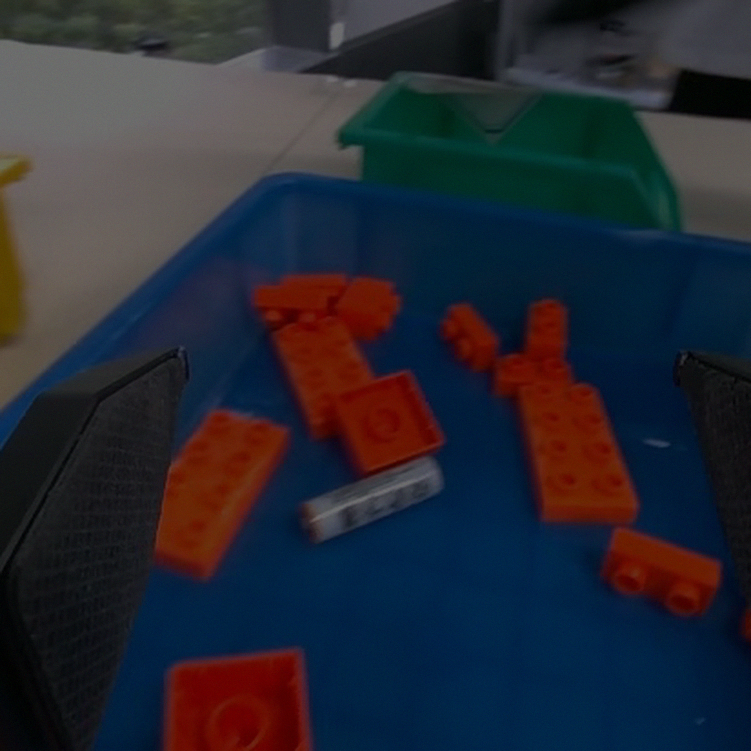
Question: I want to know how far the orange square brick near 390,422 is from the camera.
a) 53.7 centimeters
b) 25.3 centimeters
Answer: b) 25.3 centimeters

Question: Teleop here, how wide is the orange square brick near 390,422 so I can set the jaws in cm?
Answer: 3.2 centimeters

